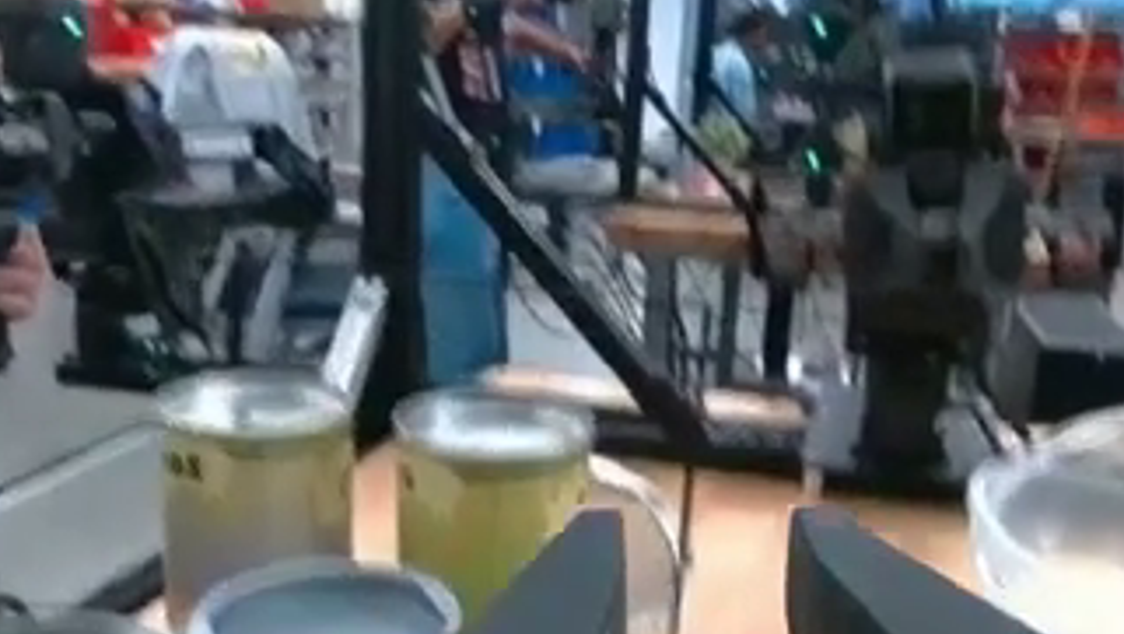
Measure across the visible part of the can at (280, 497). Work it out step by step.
Physical size: about 5.8 cm
Edges: (165, 502), (347, 495)
Apparent size = sqrt((347 - 165)^2 + (502 - 495)^2) = 182 px
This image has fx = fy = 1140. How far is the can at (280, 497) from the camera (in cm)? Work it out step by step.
Depth = focal length * physical size / apparent size = 1140 * 5.8 / 182 = 36.3 cm
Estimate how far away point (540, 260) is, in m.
0.794
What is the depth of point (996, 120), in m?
0.584
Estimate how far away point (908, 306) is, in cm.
70.8
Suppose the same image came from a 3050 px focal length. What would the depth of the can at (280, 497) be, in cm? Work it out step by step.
Depth = focal length * physical size / apparent size = 3050 * 5.8 / 182 = 97.2 cm
